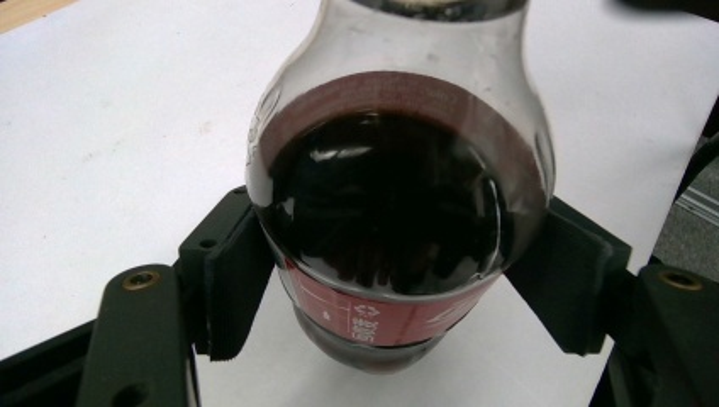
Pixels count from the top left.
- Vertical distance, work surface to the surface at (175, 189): 0.0 cm
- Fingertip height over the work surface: 9.9 cm
